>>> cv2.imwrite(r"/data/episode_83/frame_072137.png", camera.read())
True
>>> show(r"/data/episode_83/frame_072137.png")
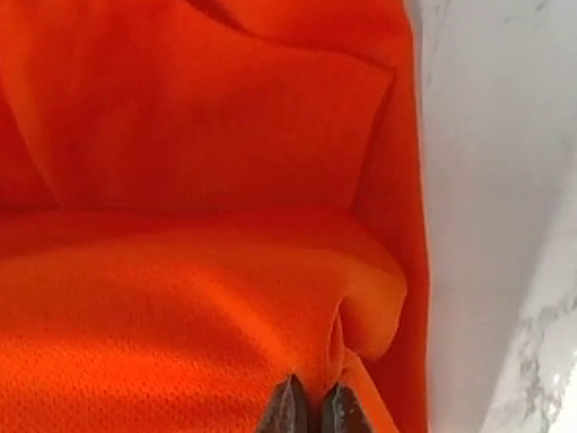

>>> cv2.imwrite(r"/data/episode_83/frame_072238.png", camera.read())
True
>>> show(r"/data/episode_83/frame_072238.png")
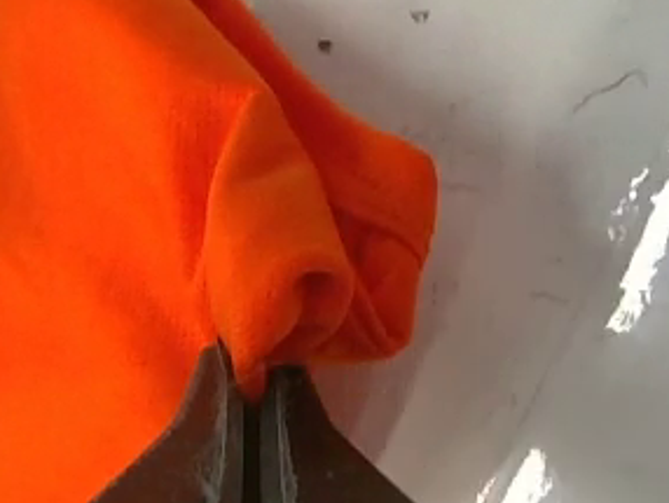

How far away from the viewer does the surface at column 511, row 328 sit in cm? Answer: 16.5cm.
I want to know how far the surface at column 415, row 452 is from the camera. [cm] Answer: 17.7cm.
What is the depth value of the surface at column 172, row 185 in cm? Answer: 17.0cm.
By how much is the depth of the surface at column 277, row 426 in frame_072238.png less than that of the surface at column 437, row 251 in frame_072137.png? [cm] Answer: 15.8cm.
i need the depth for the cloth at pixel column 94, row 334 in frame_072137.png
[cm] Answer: 15.9cm.
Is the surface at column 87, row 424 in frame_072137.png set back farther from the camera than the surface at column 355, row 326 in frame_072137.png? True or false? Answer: False.
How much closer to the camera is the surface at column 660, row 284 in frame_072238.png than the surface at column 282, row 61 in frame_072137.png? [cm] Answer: 10.7cm.
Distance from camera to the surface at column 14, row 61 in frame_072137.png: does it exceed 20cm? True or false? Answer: True.
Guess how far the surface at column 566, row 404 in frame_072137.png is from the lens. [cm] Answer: 26.3cm.
